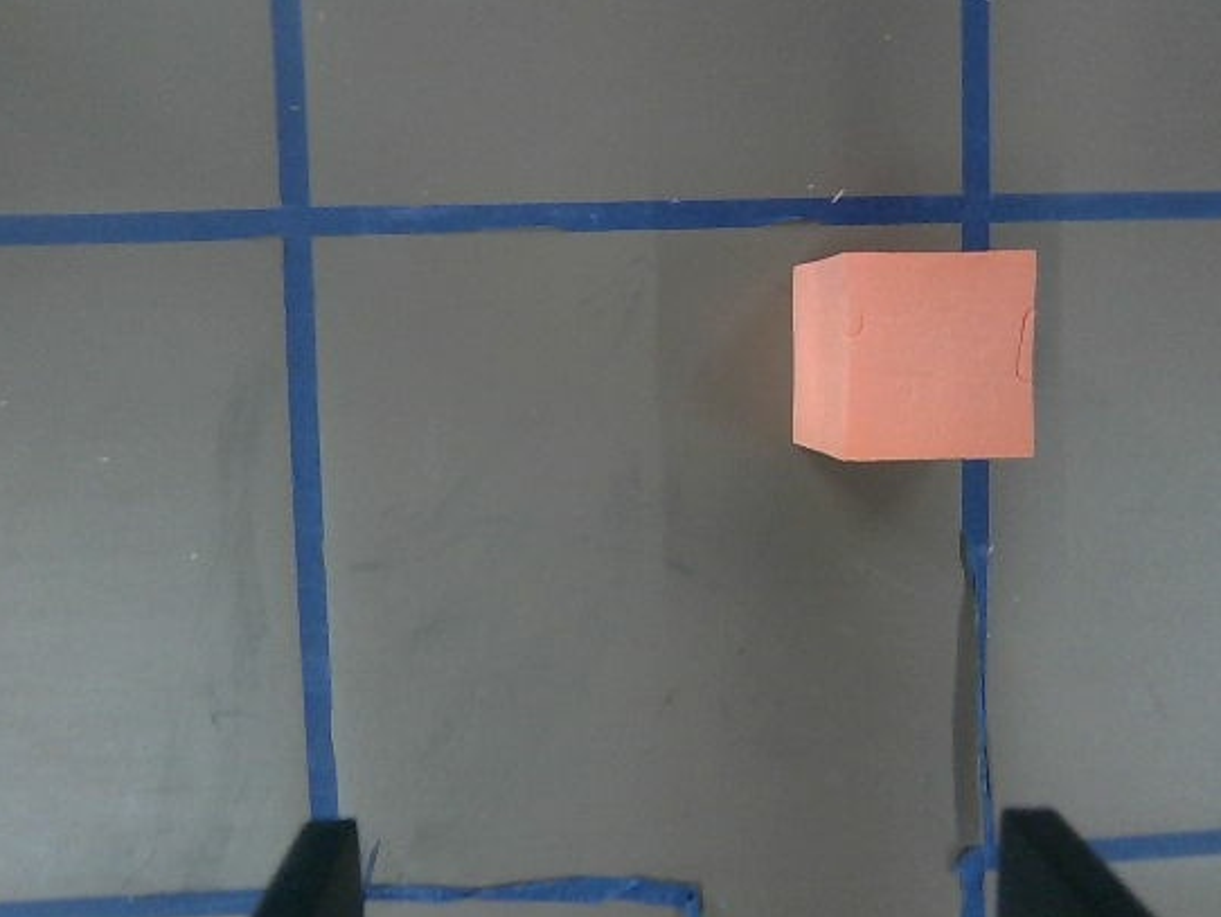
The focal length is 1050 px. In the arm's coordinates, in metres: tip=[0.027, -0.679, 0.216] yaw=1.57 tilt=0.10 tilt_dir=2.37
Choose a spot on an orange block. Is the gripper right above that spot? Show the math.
Orange block: at (913, 339)
Where the gripper would land: (591, 607)
Gap right in the image ≈ 0.092 m
Gap up in the image ≈ 0.087 m
Image right, in the arm's axes = (cos(yaw), sin(yaw)) = (cos(1.57), sin(1.57)) = (0.001, 1.000)
Image up, in the arm's axes = (-sin(yaw), cos(yaw)) = (-1.000, 0.001)
Move = gap right · image right + gap up · image up = 0.092 · (0.001, 1.000) + 0.087 · (-1.000, 0.001) = (-0.087, 0.092) m
New position = tip + move = (0.027, -0.679) + (-0.087, 0.092) = (-0.060, -0.587) m
Distance to move = √((-0.087)² + 0.092²) = 0.127 m
Lined up (within 0.02 m)? 0.127 ≥ 0.02, so no
